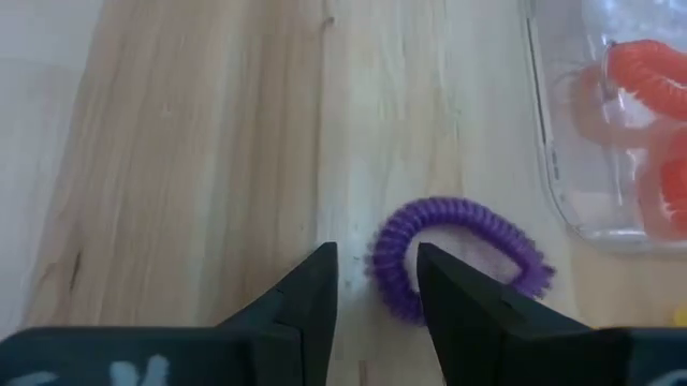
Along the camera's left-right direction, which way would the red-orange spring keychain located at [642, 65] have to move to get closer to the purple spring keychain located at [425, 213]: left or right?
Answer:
left
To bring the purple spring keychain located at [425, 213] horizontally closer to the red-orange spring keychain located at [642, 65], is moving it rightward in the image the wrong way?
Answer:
no
